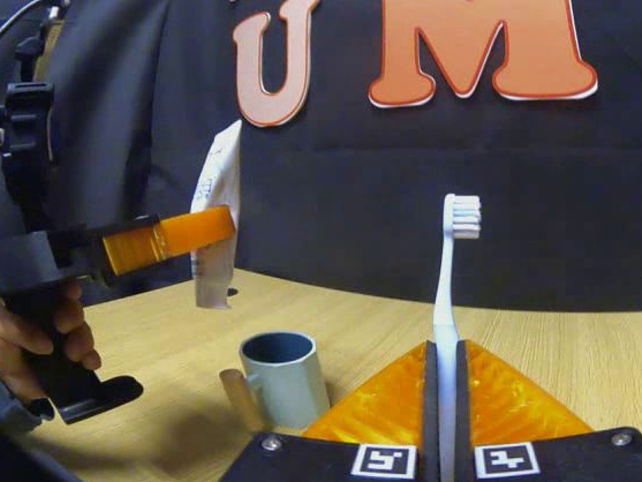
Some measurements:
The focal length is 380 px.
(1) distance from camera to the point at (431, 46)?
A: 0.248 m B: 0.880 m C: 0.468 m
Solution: C
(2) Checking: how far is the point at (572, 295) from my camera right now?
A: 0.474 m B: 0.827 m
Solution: A
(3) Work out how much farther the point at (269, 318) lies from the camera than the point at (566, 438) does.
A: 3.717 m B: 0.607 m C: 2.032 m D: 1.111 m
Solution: B
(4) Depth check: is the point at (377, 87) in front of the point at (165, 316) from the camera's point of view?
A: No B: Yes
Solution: B
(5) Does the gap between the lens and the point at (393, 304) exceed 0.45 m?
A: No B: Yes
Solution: B
